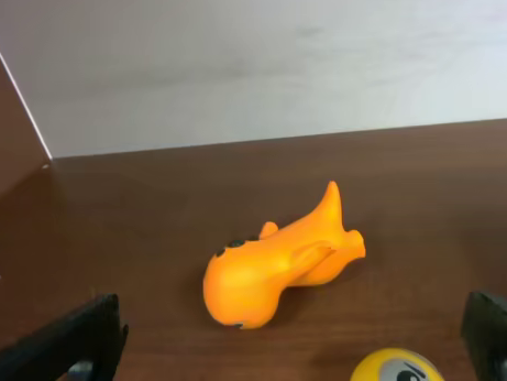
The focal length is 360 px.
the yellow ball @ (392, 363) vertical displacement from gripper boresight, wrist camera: 4 inches down.
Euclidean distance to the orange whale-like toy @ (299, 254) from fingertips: 7 inches.
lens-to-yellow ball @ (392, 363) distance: 8 inches.
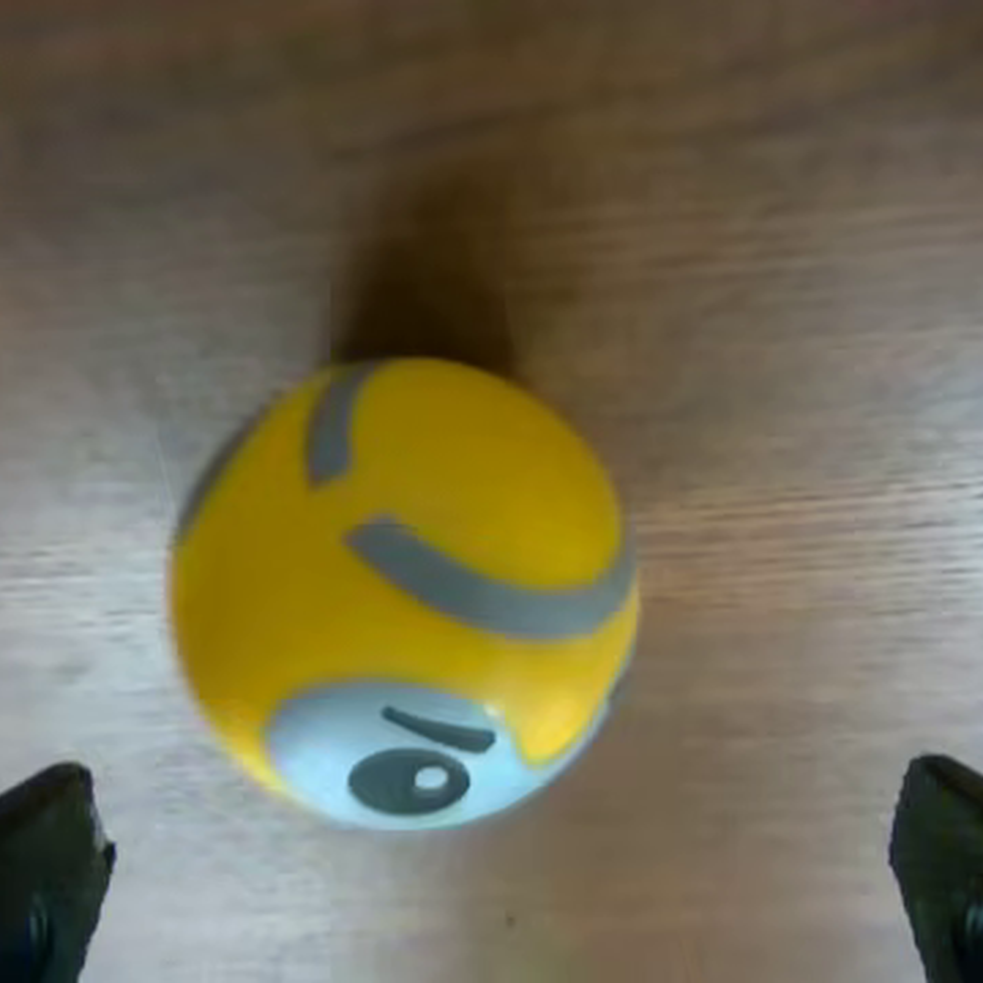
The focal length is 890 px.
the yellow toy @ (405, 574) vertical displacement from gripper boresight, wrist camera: 1 inch up.
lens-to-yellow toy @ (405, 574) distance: 4 inches.
